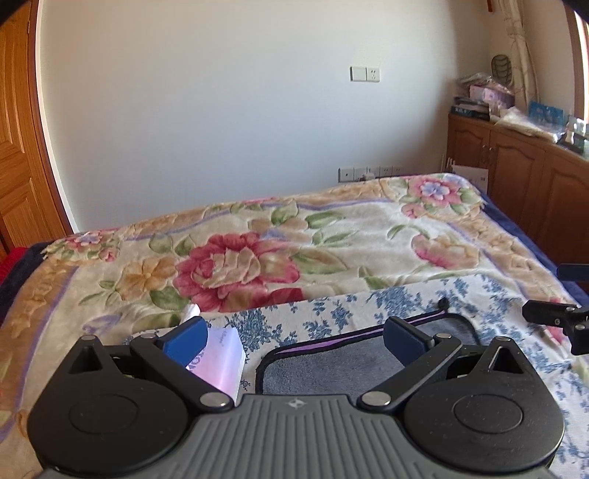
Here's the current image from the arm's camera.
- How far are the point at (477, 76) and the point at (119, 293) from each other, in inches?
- 74in
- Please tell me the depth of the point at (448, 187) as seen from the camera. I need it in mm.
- 768mm
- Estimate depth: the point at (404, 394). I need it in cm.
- 6cm
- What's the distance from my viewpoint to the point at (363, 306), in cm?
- 40cm
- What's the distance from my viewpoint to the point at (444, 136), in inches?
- 57in
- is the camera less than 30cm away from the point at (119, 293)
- no
